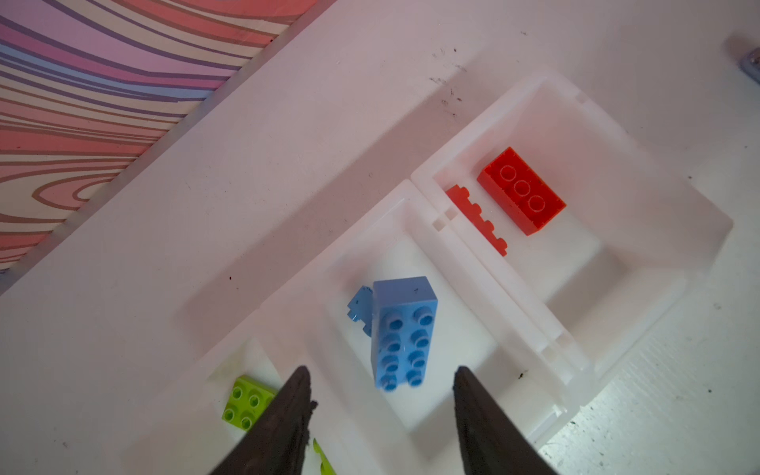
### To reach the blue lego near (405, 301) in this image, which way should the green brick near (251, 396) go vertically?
Up

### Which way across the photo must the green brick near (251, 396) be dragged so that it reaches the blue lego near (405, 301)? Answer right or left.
Right

